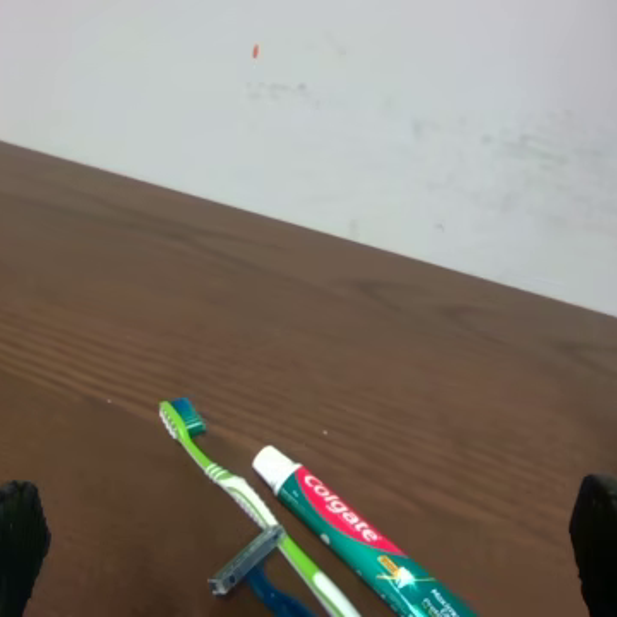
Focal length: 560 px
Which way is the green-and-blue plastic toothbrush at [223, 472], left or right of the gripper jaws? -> left
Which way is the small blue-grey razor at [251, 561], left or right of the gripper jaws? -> left
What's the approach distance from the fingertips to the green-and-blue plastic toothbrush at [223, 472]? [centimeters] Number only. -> 16.2
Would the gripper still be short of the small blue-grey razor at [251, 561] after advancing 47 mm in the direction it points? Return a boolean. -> true
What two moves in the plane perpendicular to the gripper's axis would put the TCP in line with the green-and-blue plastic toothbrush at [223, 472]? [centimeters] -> left by 3.9 and down by 14.0
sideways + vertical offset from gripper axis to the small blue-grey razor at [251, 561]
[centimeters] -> left by 2.0 and down by 14.3
